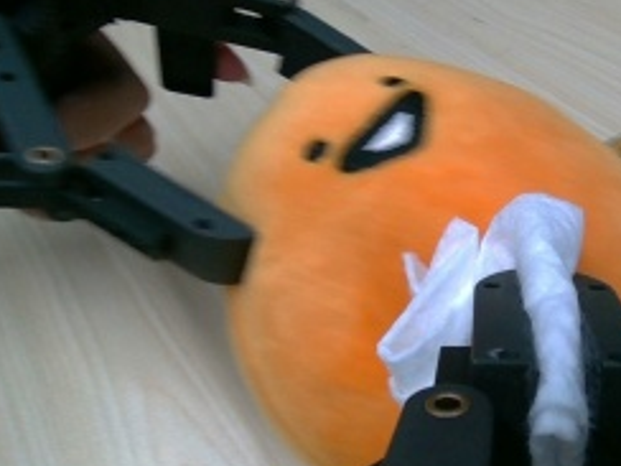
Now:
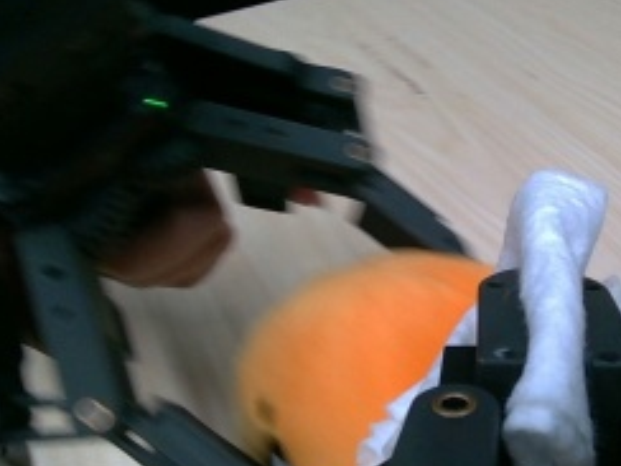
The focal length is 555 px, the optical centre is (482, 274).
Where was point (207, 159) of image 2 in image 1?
moved
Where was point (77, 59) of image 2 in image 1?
moved
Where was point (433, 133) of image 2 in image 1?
hidden
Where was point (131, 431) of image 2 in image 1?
moved
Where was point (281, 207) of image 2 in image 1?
moved
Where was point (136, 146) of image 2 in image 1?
moved
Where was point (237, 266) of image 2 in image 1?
hidden
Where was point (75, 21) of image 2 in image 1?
moved
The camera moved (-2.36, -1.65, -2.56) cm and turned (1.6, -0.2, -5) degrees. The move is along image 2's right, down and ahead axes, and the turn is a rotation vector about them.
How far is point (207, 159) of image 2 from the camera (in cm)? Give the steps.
Match in image 1: it moved, so can't triangulate
Depth by eye ≈ 14.8 cm
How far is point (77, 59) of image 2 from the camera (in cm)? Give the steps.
Match in image 1: it moved, so can't triangulate
Depth by eye ≈ 12.6 cm
